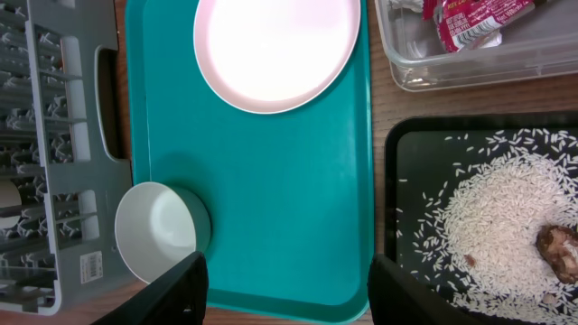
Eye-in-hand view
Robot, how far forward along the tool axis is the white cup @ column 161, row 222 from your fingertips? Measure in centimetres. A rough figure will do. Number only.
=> 24
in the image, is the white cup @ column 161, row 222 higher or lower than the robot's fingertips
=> higher
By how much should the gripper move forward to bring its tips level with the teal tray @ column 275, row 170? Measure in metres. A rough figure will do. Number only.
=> 0.22
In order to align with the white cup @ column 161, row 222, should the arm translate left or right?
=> left
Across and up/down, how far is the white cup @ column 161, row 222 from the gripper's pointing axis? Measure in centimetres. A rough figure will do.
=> left: 17, down: 16
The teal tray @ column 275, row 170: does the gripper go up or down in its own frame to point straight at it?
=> down
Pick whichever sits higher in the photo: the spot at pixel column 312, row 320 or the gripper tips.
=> the gripper tips
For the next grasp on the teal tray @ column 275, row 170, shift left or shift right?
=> left
